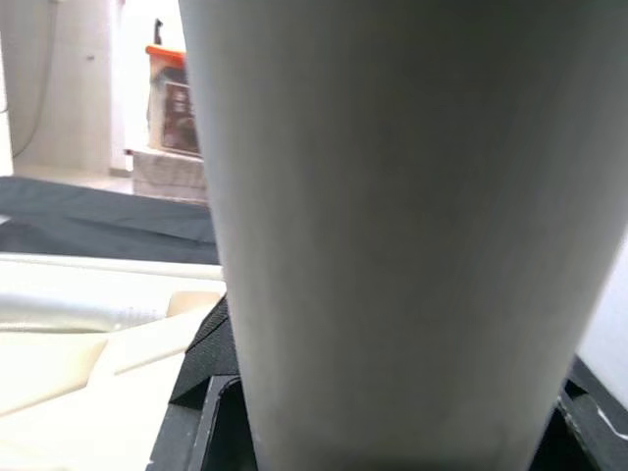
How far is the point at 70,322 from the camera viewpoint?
10.46 inches

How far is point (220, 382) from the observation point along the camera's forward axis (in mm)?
63

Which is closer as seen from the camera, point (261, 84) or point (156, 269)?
point (261, 84)

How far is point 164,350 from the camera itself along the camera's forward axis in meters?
0.289

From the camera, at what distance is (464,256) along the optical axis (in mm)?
42

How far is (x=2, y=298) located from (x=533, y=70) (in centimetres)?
33.1

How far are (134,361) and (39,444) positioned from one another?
0.072 meters

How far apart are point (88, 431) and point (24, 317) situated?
97 mm

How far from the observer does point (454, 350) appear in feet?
0.156

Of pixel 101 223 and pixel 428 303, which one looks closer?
pixel 428 303

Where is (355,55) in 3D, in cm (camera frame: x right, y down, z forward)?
(0.3, -1.5, 3.5)

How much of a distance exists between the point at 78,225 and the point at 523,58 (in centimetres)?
58.4

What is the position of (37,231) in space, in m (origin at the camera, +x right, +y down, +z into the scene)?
(-0.335, 0.003, 0.478)

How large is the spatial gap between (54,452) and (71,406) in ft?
0.107

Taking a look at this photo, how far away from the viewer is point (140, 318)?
0.291 metres

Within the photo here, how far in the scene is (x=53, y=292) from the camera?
0.893ft

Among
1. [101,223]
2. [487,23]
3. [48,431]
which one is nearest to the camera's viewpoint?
[487,23]

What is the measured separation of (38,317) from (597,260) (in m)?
0.315

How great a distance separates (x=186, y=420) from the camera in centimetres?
6.0

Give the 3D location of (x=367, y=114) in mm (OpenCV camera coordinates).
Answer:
(5, -11, 37)

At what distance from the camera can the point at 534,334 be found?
0.048 metres

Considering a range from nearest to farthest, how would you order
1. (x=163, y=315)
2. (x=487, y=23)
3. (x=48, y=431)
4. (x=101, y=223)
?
1. (x=487, y=23)
2. (x=48, y=431)
3. (x=163, y=315)
4. (x=101, y=223)

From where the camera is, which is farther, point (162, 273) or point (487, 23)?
point (162, 273)
